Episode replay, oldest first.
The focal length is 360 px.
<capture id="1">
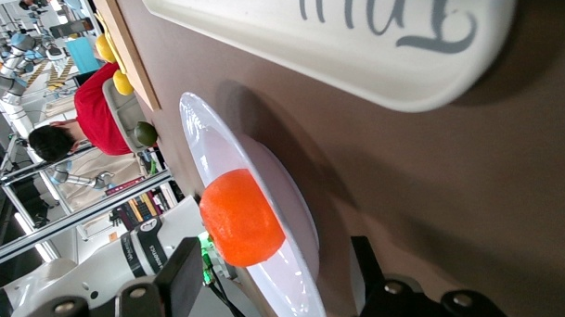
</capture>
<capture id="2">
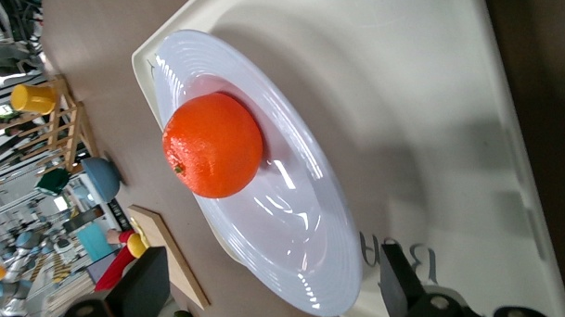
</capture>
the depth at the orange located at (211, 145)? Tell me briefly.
I'd say 8.9 in.
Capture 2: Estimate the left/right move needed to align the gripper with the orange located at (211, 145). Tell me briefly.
My estimate is 1.7 in left.
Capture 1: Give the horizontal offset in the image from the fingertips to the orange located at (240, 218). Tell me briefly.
Estimate: 1.0 in left.
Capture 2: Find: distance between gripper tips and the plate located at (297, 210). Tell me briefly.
4.6 in, roughly.
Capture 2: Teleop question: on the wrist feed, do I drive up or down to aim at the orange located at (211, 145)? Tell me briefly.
Move up in the image.
